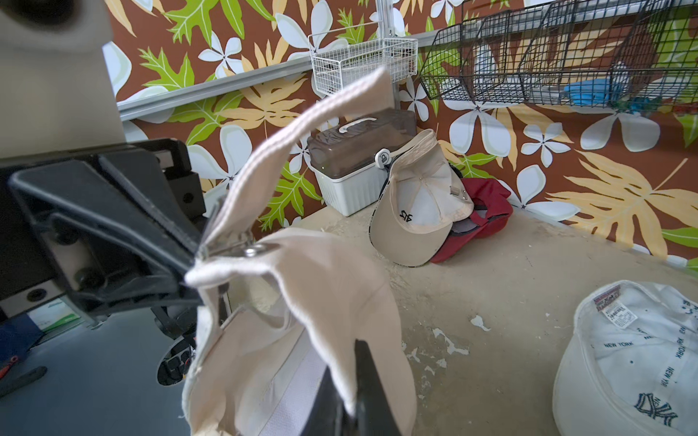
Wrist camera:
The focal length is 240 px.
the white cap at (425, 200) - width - 24.2 cm.
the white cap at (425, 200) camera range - 58.9 cm.
